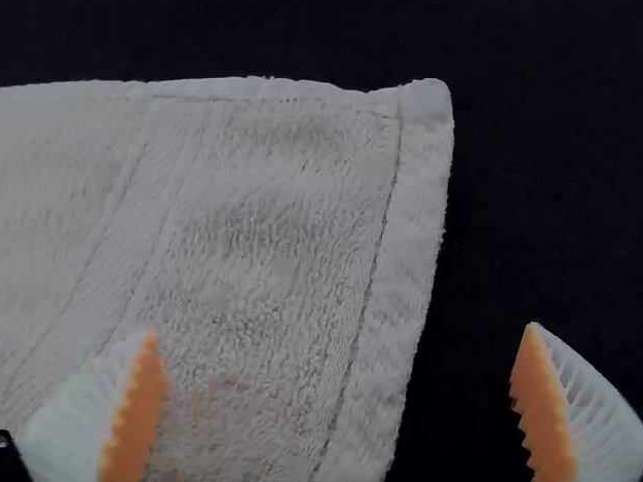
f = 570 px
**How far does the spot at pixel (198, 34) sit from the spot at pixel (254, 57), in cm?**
The vector from the spot at pixel (254, 57) to the spot at pixel (198, 34) has a length of 3.1 centimetres.

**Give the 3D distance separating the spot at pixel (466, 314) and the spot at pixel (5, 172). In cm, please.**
The spot at pixel (5, 172) lies at a distance from the spot at pixel (466, 314) of about 15.7 centimetres.

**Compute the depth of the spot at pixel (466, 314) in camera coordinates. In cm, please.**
Relative to the camera, the spot at pixel (466, 314) sits at a depth of 12.6 centimetres.

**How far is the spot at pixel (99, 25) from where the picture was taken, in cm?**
The depth at the spot at pixel (99, 25) is 21.2 centimetres.

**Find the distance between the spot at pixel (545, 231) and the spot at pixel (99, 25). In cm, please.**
The vector from the spot at pixel (545, 231) to the spot at pixel (99, 25) has a length of 19.7 centimetres.

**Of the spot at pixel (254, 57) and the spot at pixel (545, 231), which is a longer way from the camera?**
Depth comparison of the spot at pixel (254, 57) and the spot at pixel (545, 231): the farther is the spot at pixel (254, 57).

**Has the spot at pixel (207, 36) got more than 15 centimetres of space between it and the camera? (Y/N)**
Y

